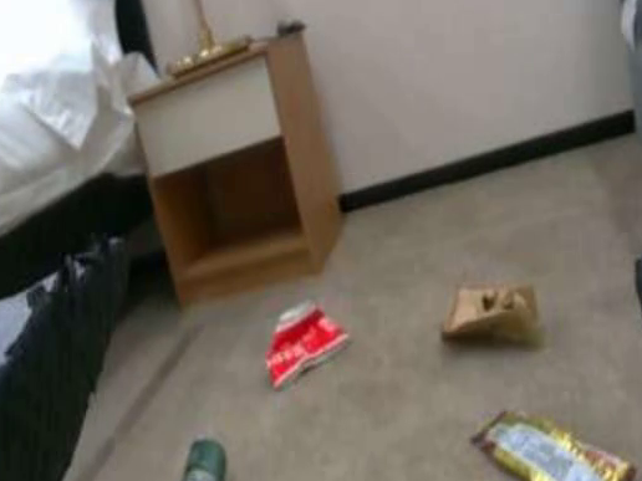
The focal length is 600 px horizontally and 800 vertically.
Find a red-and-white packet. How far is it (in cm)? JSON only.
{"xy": [302, 343], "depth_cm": 115.3}
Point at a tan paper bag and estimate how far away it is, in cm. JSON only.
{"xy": [492, 312], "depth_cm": 96.8}
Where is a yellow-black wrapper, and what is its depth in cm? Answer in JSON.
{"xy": [555, 456], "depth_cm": 69.8}
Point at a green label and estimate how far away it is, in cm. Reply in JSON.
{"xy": [207, 456], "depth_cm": 86.8}
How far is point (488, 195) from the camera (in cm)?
158.9
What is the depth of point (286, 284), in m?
1.532
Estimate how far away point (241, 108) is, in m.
1.454
